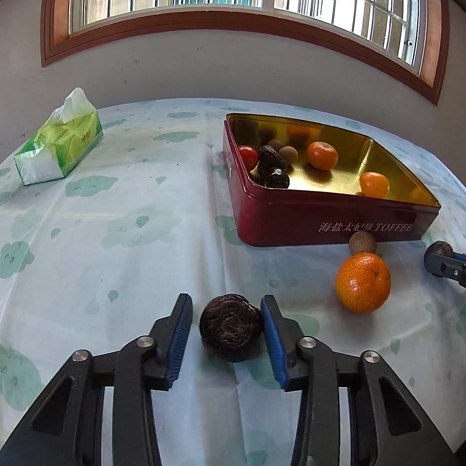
The small brown fruit at pixel (x=361, y=243) appears at a camera distance of 15.1 centimetres.
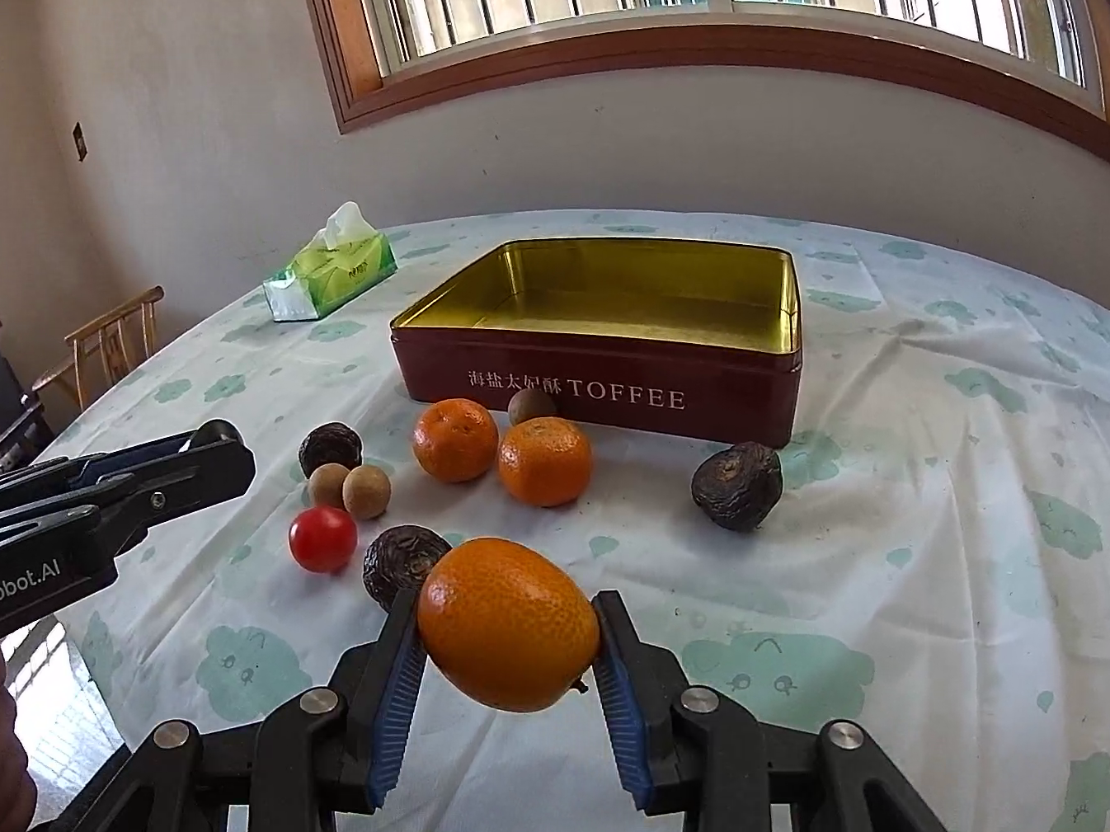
The wooden chair at pixel (x=111, y=344) appears at a camera distance of 107.5 centimetres.
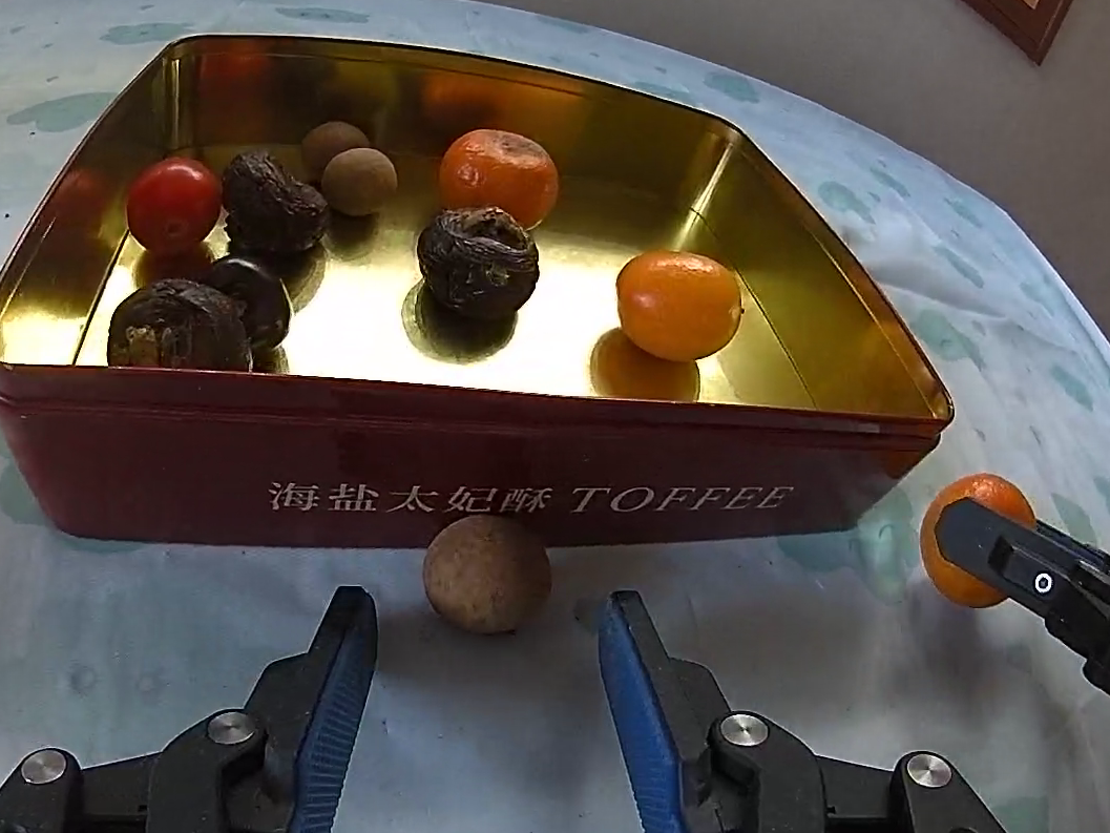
The red toffee tin at pixel (x=376, y=465) appears at a camera distance of 11.5 centimetres.
